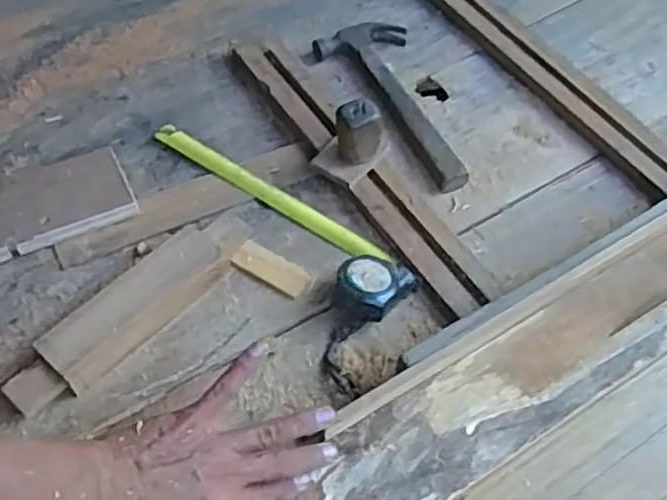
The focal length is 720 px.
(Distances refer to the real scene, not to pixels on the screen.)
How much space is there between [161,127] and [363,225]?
25.7 centimetres

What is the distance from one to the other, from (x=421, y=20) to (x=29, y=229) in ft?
1.756

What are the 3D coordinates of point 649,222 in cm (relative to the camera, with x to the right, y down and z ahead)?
(29.5, -2.6, 65.3)

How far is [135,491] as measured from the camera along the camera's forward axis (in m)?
0.452

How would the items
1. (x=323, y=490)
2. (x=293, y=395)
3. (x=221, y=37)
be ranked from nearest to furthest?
(x=323, y=490)
(x=293, y=395)
(x=221, y=37)

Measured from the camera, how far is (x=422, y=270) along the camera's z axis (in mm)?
672

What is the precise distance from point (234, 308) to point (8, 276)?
0.710 feet

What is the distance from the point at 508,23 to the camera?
0.906m

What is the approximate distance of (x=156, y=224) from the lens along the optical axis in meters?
0.719

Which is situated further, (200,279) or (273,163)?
(273,163)

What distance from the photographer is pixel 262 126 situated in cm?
80.1

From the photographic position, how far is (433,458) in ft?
1.805

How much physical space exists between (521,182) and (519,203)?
0.096 ft

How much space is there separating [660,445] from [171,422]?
401 mm

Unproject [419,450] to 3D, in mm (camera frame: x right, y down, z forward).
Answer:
(67, 156, 553)

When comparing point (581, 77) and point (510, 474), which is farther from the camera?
point (581, 77)

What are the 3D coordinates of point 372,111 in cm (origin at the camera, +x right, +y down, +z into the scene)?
(3.8, -13.4, 69.1)

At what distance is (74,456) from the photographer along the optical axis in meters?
0.436

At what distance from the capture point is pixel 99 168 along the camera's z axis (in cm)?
74.2

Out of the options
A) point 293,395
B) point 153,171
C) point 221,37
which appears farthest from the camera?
point 221,37

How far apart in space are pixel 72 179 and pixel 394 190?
325mm

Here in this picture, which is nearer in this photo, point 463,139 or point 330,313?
point 330,313

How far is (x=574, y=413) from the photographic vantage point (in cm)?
60.0
